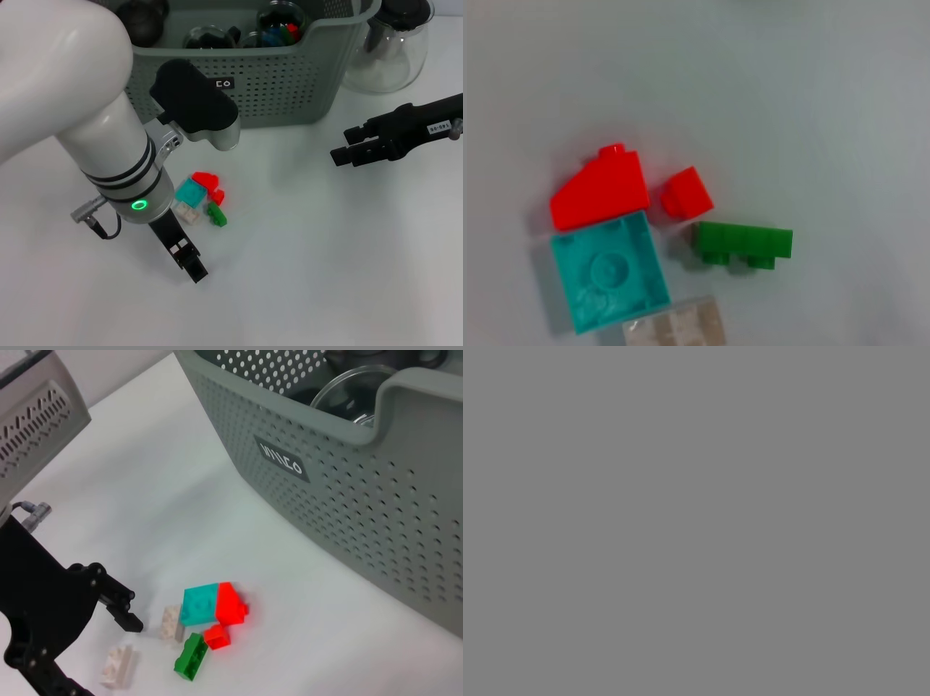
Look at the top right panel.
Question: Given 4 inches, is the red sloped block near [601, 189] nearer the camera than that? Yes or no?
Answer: no

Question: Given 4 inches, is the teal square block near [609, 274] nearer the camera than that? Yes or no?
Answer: no

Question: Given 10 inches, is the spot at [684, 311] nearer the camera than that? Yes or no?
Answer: yes

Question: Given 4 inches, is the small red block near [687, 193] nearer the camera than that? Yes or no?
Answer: no

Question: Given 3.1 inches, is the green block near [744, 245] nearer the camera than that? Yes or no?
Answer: no

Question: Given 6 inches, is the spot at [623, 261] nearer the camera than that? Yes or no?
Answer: no

